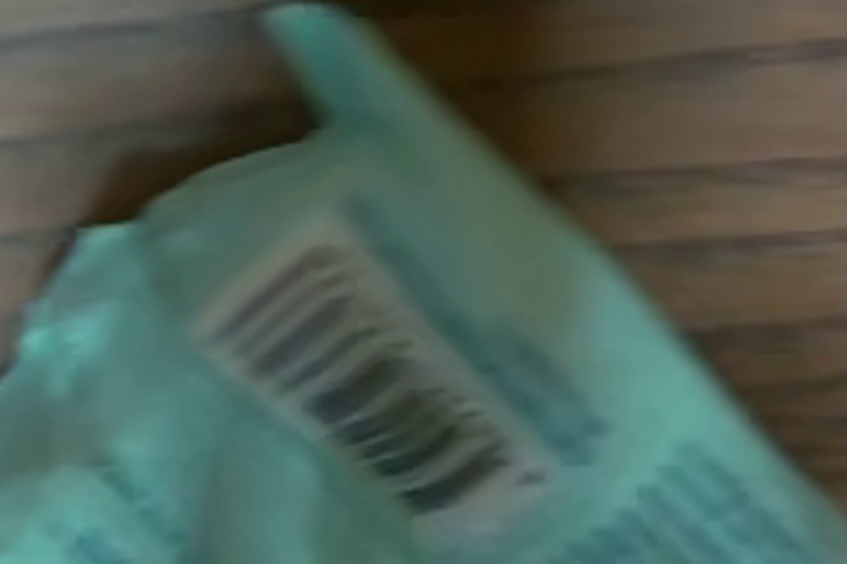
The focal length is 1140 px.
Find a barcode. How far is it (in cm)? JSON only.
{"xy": [320, 341], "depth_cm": 9.3}
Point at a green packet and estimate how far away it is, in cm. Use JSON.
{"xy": [351, 439], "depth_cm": 9.6}
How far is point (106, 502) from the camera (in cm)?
10.1
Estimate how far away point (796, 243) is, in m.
0.11
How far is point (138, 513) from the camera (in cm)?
10.0
